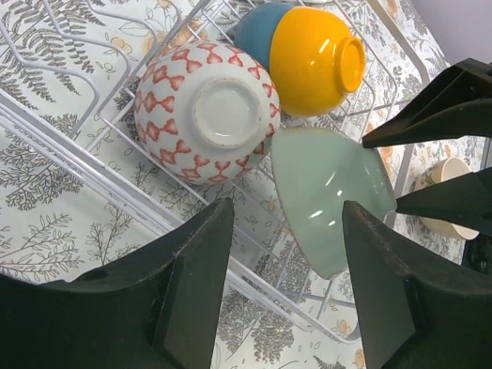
(1) Someone wants to drag the pale green bowl at x=323, y=169 to the rack at x=215, y=5. Do they drag it right or left in the picture?
Solution: Left
(2) The orange-yellow bowl at x=317, y=58 stays where it is. Does the white bowl at x=208, y=115 need to move up or down in the image to get there?
Solution: Up
(3) For the orange-yellow bowl at x=317, y=58 to end up at the white bowl at x=208, y=115, does it shift right or left?
Solution: Left
(4) Determine whether a 8 cm forward translation of the gripper leaves the fingertips short of the point level with the orange-yellow bowl at x=317, y=58. Return a boolean.
Solution: True
